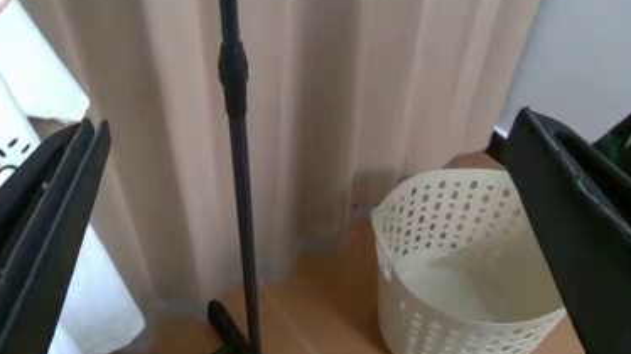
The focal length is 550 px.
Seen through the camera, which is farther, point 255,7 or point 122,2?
point 255,7

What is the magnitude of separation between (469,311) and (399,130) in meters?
0.46

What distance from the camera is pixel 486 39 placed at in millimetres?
1370

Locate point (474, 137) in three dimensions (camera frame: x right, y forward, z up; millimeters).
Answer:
(467, 1667, 119)

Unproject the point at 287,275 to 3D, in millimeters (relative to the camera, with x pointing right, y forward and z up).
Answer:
(-72, 1426, -251)

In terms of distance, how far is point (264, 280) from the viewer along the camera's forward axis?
1.41 meters

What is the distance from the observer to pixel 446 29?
1235mm

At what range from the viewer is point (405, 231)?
1.32 m

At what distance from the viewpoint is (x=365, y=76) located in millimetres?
1160

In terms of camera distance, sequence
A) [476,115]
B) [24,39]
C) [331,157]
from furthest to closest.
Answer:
1. [476,115]
2. [331,157]
3. [24,39]

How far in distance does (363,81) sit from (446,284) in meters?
0.57

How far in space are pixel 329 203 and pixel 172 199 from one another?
464 millimetres

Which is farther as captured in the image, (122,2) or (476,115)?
(476,115)

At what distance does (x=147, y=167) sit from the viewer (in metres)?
0.96

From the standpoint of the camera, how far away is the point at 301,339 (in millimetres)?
1299

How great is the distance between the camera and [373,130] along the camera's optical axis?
52.59 inches

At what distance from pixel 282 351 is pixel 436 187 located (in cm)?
50.9

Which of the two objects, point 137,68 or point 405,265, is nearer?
point 137,68

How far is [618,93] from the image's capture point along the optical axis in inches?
53.01

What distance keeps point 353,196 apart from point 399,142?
0.18m

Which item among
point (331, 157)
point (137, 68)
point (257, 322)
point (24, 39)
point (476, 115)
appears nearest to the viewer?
point (24, 39)

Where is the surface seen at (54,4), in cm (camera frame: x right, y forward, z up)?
(-35.8, 72.3, 23.9)

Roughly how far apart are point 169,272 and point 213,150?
31.3 cm
